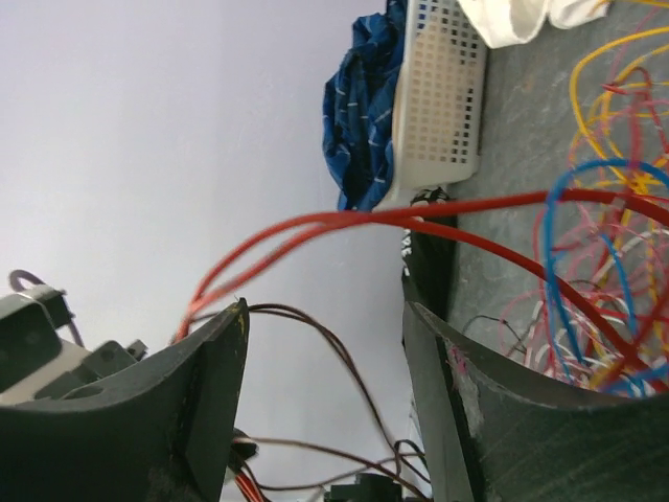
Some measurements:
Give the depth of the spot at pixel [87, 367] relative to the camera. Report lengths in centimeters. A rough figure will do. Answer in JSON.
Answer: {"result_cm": 23}
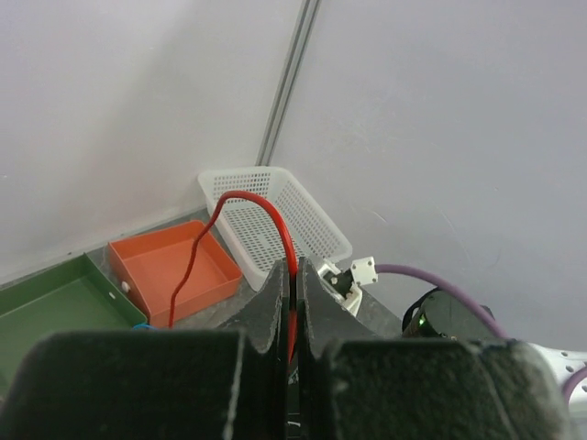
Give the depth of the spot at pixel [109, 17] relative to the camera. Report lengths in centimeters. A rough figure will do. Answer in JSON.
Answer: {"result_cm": 52}
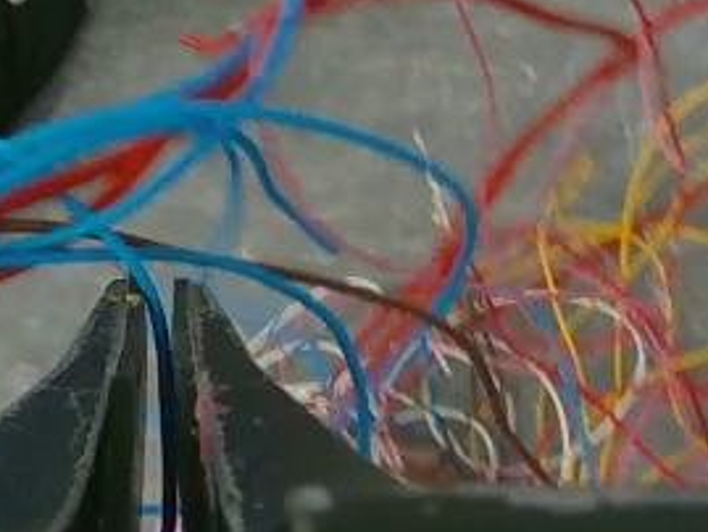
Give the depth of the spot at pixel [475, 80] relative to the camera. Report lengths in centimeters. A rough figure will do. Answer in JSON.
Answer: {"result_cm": 48}
